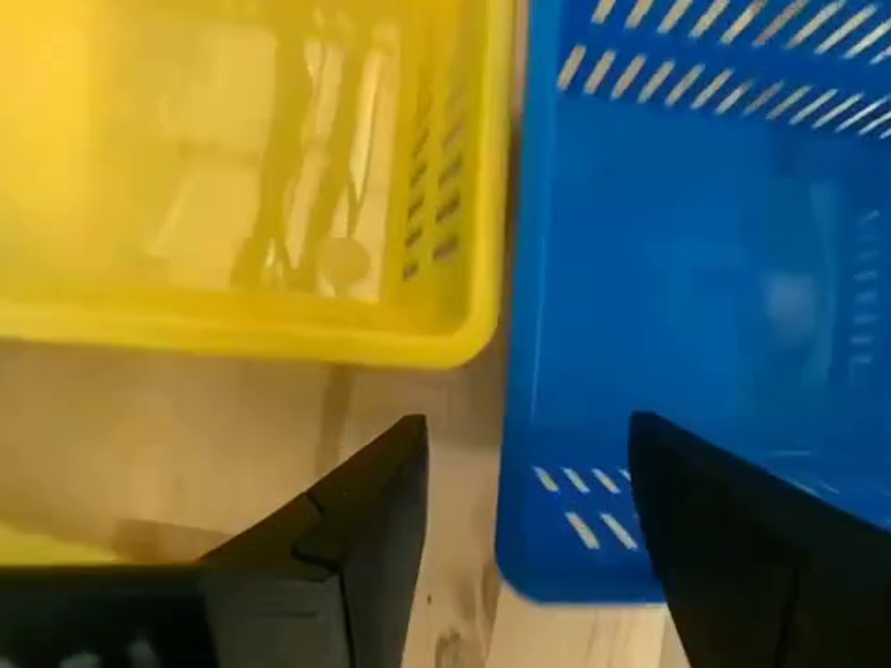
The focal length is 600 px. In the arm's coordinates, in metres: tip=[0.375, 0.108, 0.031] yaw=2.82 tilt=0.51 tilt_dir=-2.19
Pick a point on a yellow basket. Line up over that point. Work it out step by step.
Yellow basket: at (192, 167)
Where the gripper would land: (503, 433)
Offset right in the picture ≈ -0.070 m
Offset up in the picture ≈ 0.058 m
Picture right, in the arm's axes = (cos(yaw), sin(yaw)) = (cos(2.82), sin(2.82)) = (-0.949, 0.316)
Picture up, in the arm's axes = (-sin(yaw), cos(yaw)) = (-0.316, -0.949)
Move = offset right * picture right + offset up * picture up = -0.070 * (-0.949, 0.316) + 0.058 * (-0.316, -0.949) = (0.048, -0.077) m
Target = tip + move = (0.375, 0.108) + (0.048, -0.077) = (0.423, 0.031) m
Distance to move = sqrt(0.048^2 + (-0.077)^2) = 0.091 m
Lined up before moving (within 0.02 m)? 0.091 >= 0.02, so no
